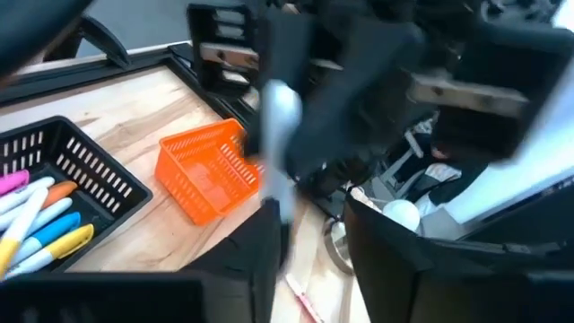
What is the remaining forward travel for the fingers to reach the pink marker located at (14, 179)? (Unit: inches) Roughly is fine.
~5 in.
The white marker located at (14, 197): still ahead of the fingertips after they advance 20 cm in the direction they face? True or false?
False.
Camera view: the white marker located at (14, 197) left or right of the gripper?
Left.
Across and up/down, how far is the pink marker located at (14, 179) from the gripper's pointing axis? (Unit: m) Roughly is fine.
0.24 m to the left / 0.04 m down.
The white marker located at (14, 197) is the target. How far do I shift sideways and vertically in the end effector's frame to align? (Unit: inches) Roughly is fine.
9 in to the left / 2 in down.
